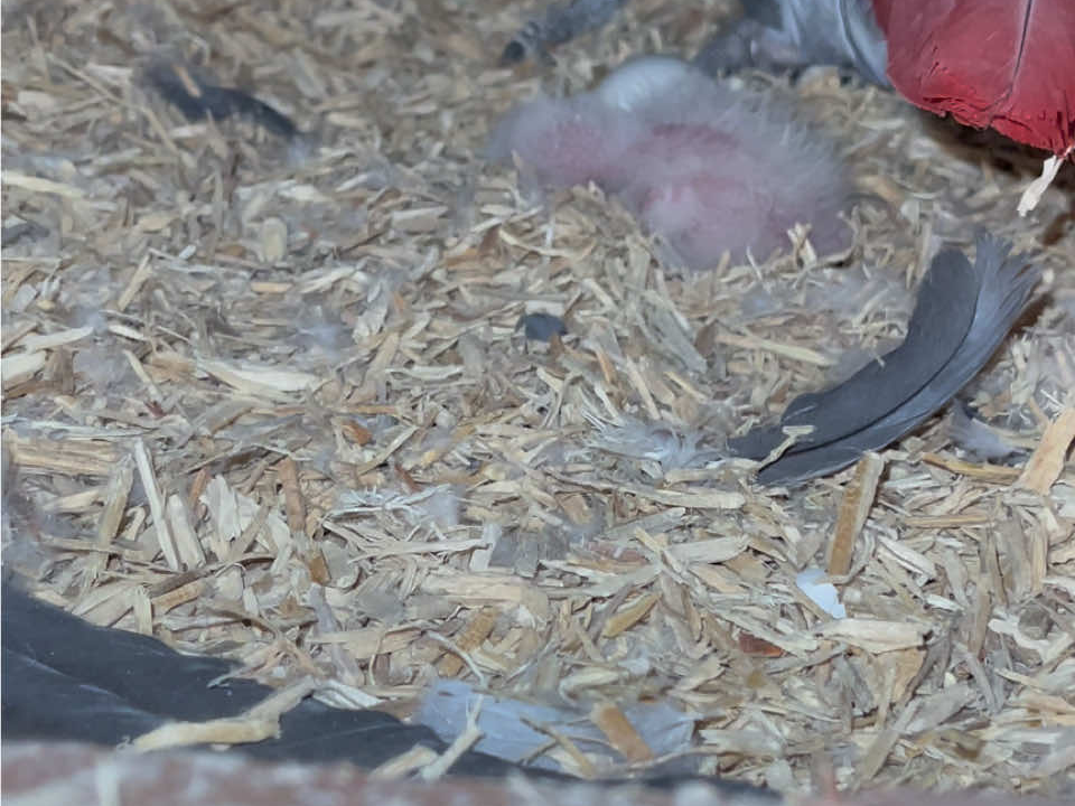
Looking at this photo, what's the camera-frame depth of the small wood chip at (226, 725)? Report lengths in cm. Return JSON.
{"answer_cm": 35.7}
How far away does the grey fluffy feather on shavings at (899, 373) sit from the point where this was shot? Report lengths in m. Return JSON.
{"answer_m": 0.421}
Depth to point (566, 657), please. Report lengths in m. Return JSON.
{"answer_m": 0.384}
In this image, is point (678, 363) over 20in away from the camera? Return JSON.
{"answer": false}
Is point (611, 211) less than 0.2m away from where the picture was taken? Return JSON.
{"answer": false}
